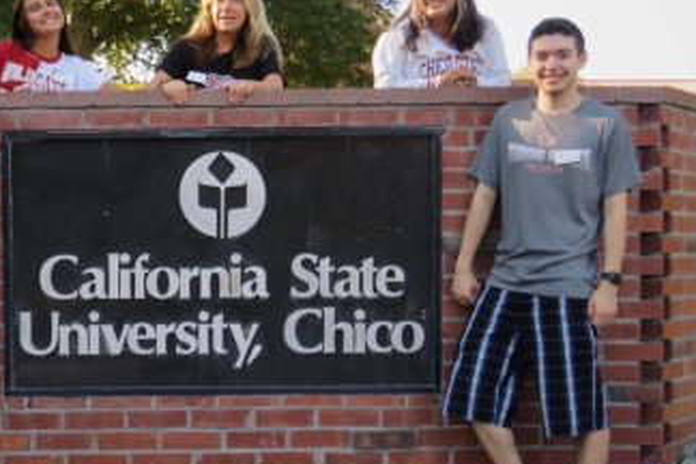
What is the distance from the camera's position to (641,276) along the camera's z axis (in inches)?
171

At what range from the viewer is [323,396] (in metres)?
4.12

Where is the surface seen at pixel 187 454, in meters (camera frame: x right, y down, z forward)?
(-0.65, 0.91, 4.04)

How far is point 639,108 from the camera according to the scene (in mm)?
4284

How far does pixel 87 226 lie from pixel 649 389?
2.43 m

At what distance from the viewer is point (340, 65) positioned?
771 inches

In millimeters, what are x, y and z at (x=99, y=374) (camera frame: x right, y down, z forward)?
(-1013, 586, 4007)

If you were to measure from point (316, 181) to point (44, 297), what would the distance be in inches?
48.0

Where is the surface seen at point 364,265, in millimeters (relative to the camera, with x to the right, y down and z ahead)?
(62, 137, 4163)

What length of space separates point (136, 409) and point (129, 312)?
392 mm

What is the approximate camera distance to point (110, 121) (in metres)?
3.98

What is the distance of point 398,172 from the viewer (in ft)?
13.6

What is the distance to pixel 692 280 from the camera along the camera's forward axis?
15.0 ft

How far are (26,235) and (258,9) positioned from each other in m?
1.42

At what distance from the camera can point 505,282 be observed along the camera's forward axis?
392 cm

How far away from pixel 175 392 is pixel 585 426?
1596 millimetres

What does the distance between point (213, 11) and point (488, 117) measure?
126 centimetres

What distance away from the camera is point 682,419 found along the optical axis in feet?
14.8
